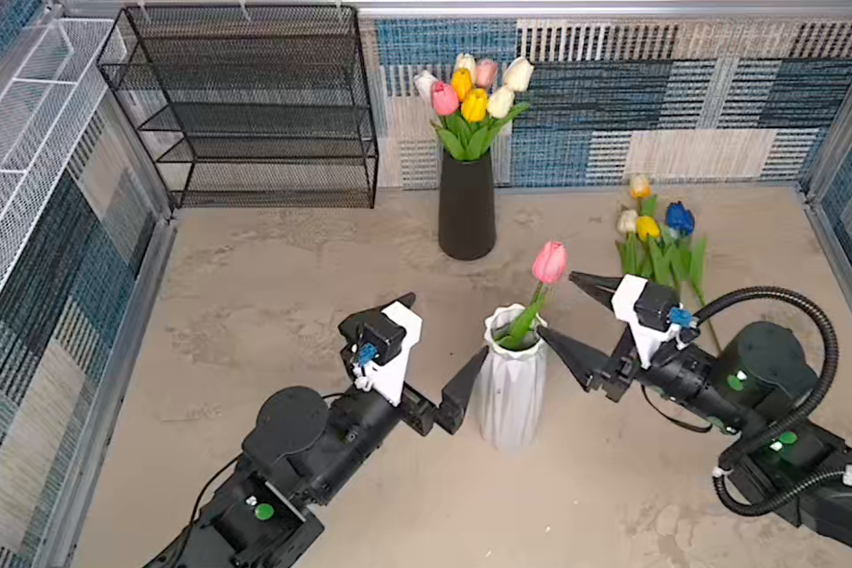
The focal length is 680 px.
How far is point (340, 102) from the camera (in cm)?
113.7
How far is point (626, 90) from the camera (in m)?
1.137
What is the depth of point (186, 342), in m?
1.043
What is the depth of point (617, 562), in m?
0.837
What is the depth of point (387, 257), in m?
1.146
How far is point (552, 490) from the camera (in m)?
0.890
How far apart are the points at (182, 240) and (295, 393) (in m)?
0.738
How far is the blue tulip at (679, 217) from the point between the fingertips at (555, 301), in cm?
53.6
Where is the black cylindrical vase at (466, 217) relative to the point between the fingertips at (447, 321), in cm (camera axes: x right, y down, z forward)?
1.9, -13.1, 43.6
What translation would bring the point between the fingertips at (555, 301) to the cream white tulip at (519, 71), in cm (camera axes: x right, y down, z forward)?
-1.7, -29.9, 24.8
